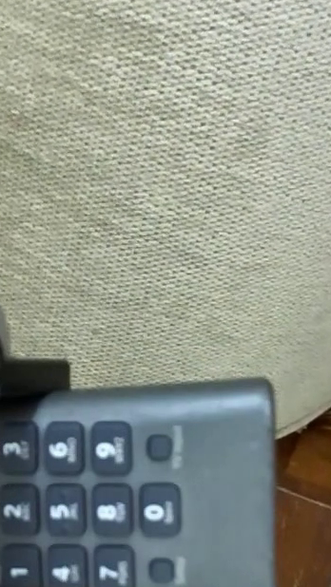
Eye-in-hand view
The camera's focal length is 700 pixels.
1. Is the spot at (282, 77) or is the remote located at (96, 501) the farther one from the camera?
The spot at (282, 77)
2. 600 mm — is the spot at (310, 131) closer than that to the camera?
Yes
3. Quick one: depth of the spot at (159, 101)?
323 mm
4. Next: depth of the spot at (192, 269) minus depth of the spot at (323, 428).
-230 mm
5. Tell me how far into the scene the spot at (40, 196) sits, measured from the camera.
345 mm
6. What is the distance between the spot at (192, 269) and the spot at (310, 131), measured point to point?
84 mm
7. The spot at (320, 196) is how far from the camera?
363 mm
